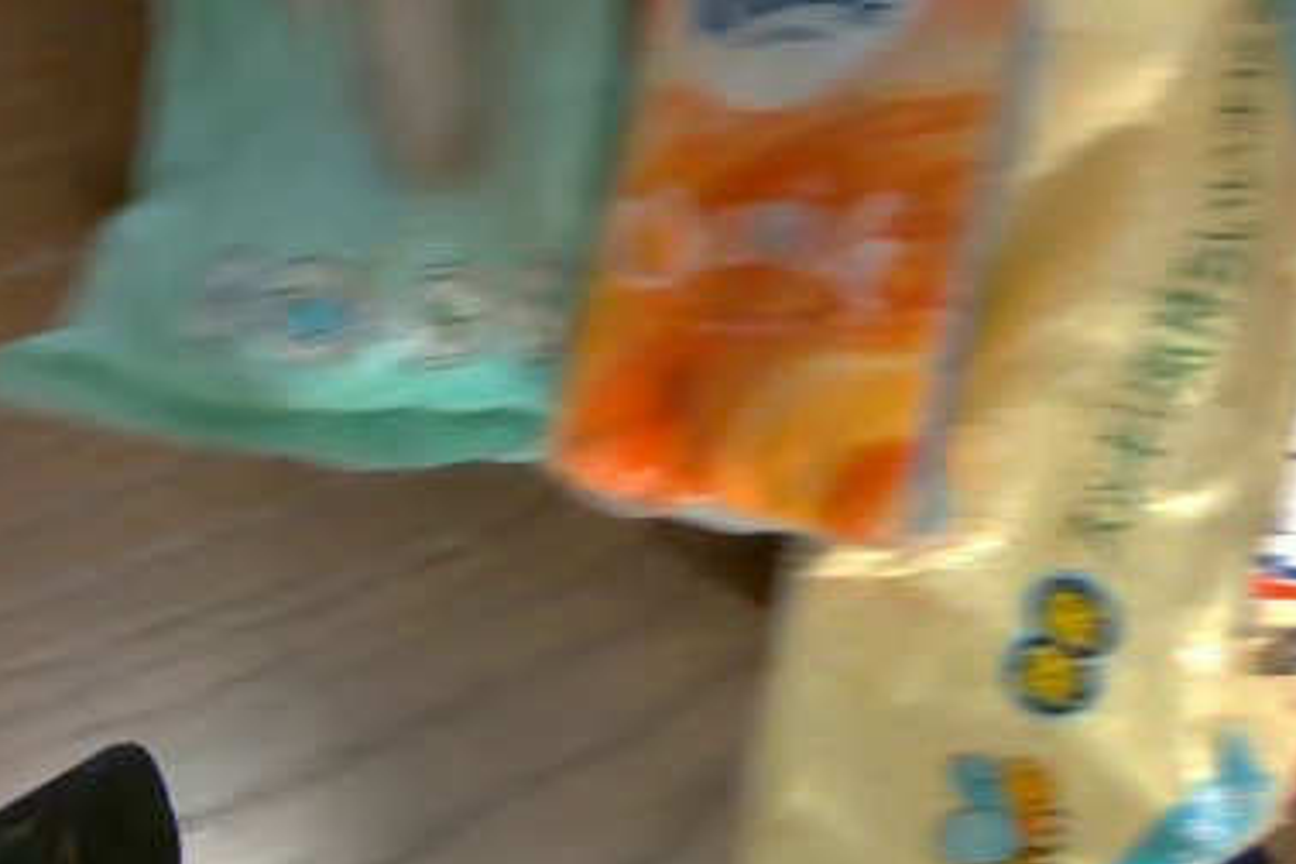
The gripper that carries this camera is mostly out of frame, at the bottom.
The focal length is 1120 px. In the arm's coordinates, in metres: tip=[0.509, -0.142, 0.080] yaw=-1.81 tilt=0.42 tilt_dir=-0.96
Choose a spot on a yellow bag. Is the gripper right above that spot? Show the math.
Yellow bag: pixel (1136, 423)
Going straight down, the gripper lands at: (569, 577)
Error right in the image: about 0.061 m
Error up in the image: about 0.029 m
Image right, in the arm's axes = (cos(yaw), sin(yaw)) = (cos(-1.81), sin(-1.81)) = (-0.237, -0.972)
Image up, in the arm's axes = (-sin(yaw), cos(yaw)) = (0.972, -0.237)
Move = error right * image right + error up * image up = 0.061 * (-0.237, -0.972) + 0.029 * (0.972, -0.237) = (0.014, -0.066) m
New position = tip + move = (0.509, -0.142) + (0.014, -0.066) = (0.523, -0.208) m
Length of the move = sqrt(0.014^2 + (-0.066)^2) = 0.067 m
Lined up (within 0.02 m)? 0.067 >= 0.02, so no
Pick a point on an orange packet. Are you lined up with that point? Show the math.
Orange packet: pixel (797, 252)
Going straight down, the gripper lands at: (569, 577)
Error right in the image: about 0.019 m
Error up in the image: about 0.049 m
Image right, in the arm's axes = (cos(yaw), sin(yaw)) = (cos(-1.81), sin(-1.81)) = (-0.237, -0.972)
Image up, in the arm's axes = (-sin(yaw), cos(yaw)) = (0.972, -0.237)
Move = error right * image right + error up * image up = 0.019 * (-0.237, -0.972) + 0.049 * (0.972, -0.237) = (0.043, -0.030) m
New position = tip + move = (0.509, -0.142) + (0.043, -0.030) = (0.552, -0.172) m
Length of the move = sqrt(0.043^2 + (-0.030)^2) = 0.052 m
Lined up (within 0.02 m)? 0.052 >= 0.02, so no
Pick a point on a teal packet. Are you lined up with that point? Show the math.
Teal packet: pixel (317, 149)
Going straight down, the gripper lands at: (569, 577)
Error right in the image: about -0.033 m
Error up in the image: about 0.060 m
Image right, in the arm's axes = (cos(yaw), sin(yaw)) = (cos(-1.81), sin(-1.81)) = (-0.237, -0.972)
Image up, in the arm's axes = (-sin(yaw), cos(yaw)) = (0.972, -0.237)
Move = error right * image right + error up * image up = -0.033 * (-0.237, -0.972) + 0.060 * (0.972, -0.237) = (0.066, 0.018) m
New position = tip + move = (0.509, -0.142) + (0.066, 0.018) = (0.575, -0.124) m
Length of the move = sqrt(0.066^2 + 0.018^2) = 0.068 m
Lined up (within 0.02 m)? 0.068 >= 0.02, so no
